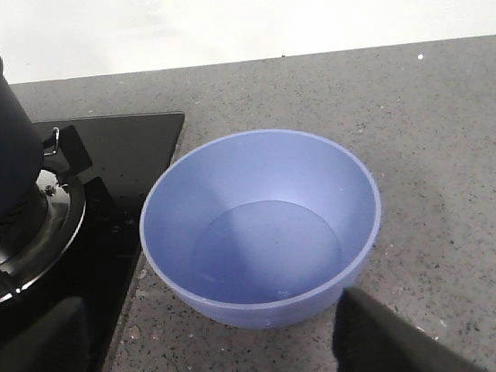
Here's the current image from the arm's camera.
What is the fingertip distance to the light blue bowl at column 260, row 224? Measure in centimetres. No need to be exact. Roughly 22 centimeters.
